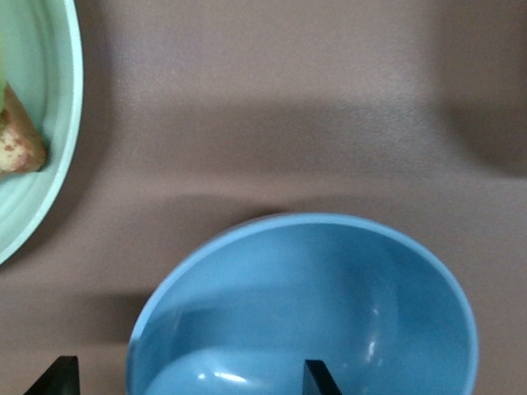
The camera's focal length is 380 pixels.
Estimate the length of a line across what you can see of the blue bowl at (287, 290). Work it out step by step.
Real size ~ 13.0 cm
Edge pixels: (126, 370), (468, 305)
Size in pixels = sqrt((468 - 126)**2 + (370 - 305)**2) = 348 px
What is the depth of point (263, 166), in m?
0.18
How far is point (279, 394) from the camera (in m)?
0.19
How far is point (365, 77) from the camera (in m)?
0.17
